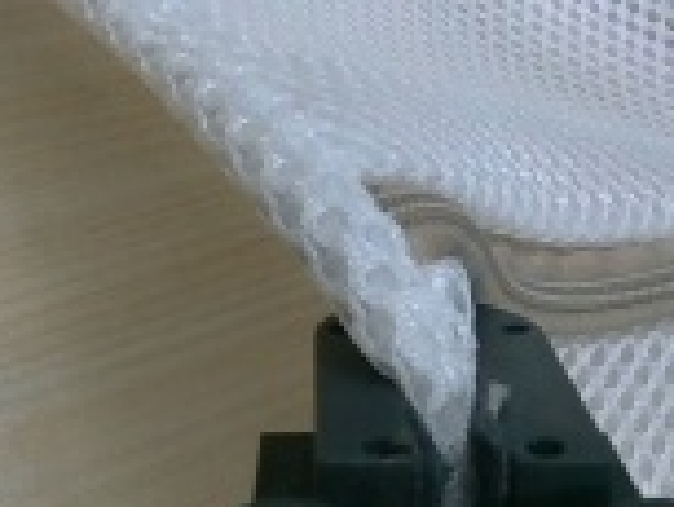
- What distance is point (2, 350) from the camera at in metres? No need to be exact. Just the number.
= 0.14
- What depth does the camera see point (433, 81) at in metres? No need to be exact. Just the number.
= 0.19
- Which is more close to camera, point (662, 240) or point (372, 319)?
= point (372, 319)
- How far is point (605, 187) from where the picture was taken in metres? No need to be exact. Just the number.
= 0.18
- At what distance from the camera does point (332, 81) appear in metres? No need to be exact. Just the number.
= 0.17
